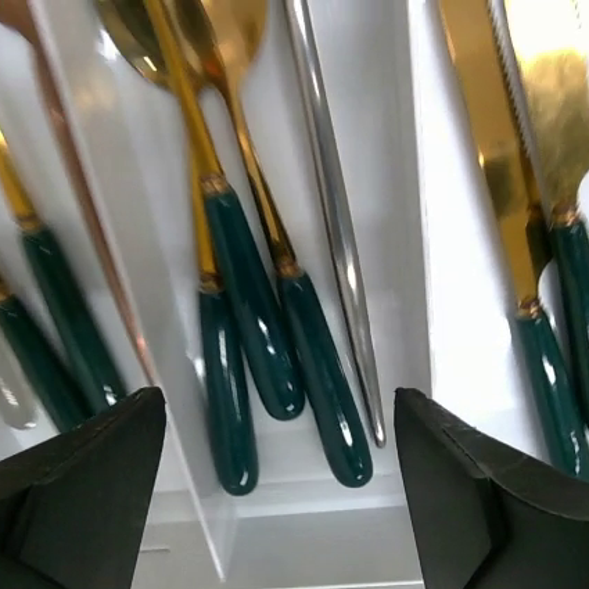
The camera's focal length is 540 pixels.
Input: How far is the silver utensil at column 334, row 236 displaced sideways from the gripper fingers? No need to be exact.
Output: right: 2 cm
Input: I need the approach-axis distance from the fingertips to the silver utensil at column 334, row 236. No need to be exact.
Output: 4 cm
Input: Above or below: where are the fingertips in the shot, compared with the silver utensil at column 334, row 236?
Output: below
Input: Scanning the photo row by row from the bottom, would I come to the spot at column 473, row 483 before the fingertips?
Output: yes
